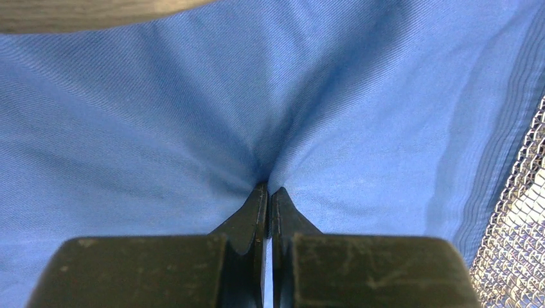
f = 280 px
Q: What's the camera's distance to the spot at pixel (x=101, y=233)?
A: 0.145 metres.
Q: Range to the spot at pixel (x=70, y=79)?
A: 0.103 metres.
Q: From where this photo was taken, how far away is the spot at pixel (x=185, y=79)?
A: 0.112 metres.
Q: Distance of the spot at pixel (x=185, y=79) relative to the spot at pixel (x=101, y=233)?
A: 0.096 metres.
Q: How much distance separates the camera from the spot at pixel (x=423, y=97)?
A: 0.133 metres.
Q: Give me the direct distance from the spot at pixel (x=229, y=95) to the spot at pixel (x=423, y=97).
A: 0.092 metres.
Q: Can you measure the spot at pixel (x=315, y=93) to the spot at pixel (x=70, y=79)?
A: 0.098 metres.
